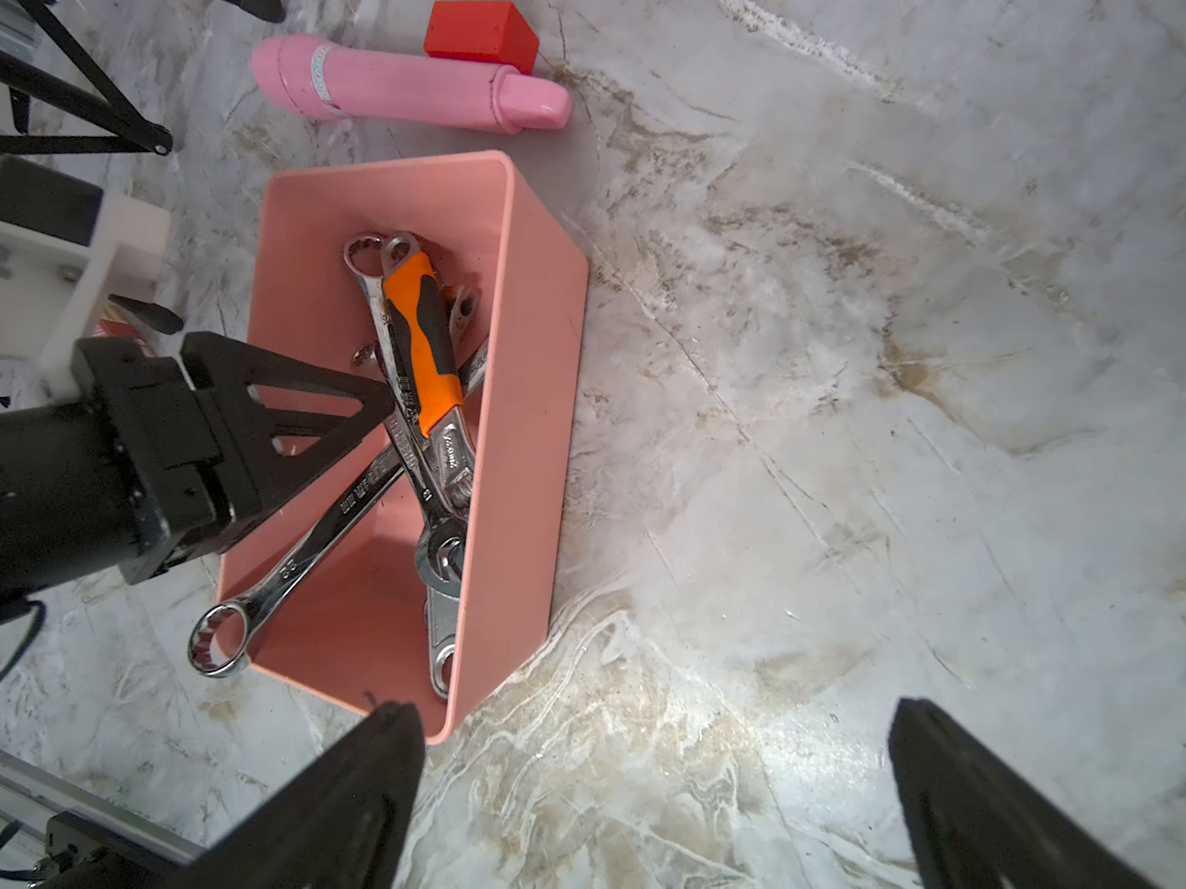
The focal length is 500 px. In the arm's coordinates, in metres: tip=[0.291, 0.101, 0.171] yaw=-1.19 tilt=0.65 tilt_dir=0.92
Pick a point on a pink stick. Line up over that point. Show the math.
Pink stick: pixel (404, 82)
Where the gripper would land: (780, 582)
Offset right in the picture ≈ -0.209 m
Offset up in the picture ≈ 0.264 m
Picture right, in the arm's axes = (cos(yaw), sin(yaw)) = (cos(-1.19), sin(-1.19)) = (0.372, -0.928)
Picture up, in the arm's axes = (-sin(yaw), cos(yaw)) = (0.928, 0.372)
Move = offset right × picture right + offset up × picture up = -0.209 × (0.372, -0.928) + 0.264 × (0.928, 0.372) = (0.167, 0.292) m
Target = tip + move = (0.291, 0.101) + (0.167, 0.292) = (0.458, 0.393) m
Distance to move = √(0.167² + 0.292²) = 0.336 m
Lined up before the move (within 0.02 m)? 0.336 ≥ 0.02, so no
